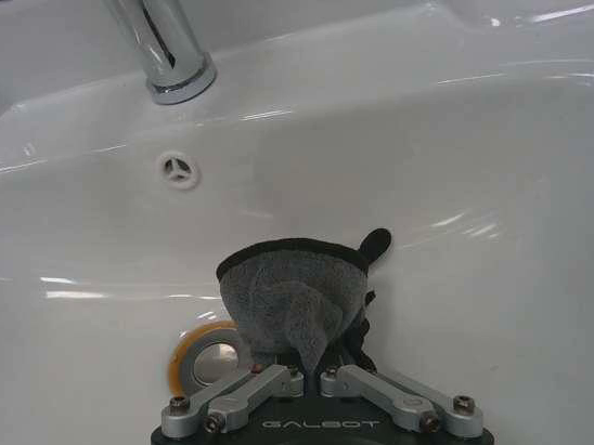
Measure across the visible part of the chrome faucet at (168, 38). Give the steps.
Physical size ≈ 3.7 cm
Edge pixels: (139, 53), (190, 28)
Apparent size = √((190 - 139)² + (53 - 28)²) = 57 px
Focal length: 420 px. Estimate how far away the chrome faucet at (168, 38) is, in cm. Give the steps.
Depth = focal length · physical size / apparent size = 420 · 3.7 / 57 = 27.3 cm
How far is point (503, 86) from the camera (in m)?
0.217
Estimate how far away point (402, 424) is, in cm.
12.1
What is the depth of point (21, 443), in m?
0.292
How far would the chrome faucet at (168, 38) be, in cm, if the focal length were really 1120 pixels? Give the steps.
Depth = focal length · physical size / apparent size = 1120 · 3.7 / 57 = 72.7 cm
